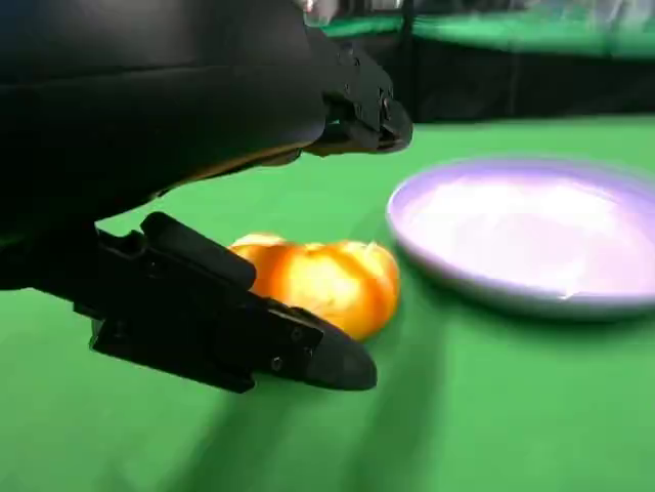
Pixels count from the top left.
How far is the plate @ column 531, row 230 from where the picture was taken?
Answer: 0.284 metres
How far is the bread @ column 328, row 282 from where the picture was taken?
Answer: 0.181 metres
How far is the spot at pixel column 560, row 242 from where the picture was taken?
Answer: 0.269 metres
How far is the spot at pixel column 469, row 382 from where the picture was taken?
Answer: 0.177 metres
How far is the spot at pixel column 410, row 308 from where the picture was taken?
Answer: 0.224 metres
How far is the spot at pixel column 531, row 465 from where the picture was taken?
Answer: 0.143 metres
